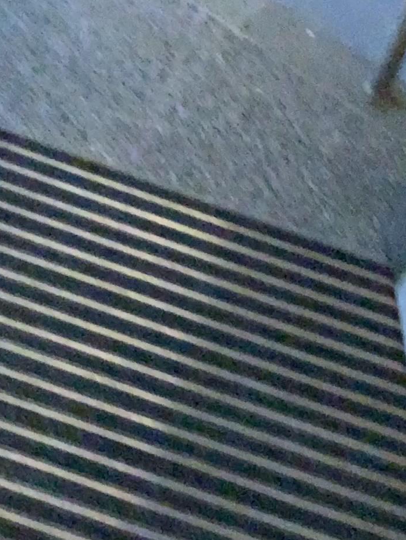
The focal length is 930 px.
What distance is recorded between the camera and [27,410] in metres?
1.25

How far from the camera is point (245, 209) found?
60.3 inches

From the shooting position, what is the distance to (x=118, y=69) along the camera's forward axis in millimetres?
1670

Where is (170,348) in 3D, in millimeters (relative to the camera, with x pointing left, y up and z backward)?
(47, -115, -1354)

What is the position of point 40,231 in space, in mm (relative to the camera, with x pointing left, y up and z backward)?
(249, 59, -1432)

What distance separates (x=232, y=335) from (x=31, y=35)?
2.24 ft

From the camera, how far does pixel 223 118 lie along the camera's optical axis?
5.40 ft

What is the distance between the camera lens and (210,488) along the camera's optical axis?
123cm

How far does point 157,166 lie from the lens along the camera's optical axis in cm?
155

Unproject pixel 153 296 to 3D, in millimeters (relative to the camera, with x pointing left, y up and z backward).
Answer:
(75, -40, -1401)

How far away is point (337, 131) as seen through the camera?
168 cm

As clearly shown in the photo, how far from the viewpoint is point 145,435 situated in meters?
1.26

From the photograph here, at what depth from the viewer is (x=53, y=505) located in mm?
1176
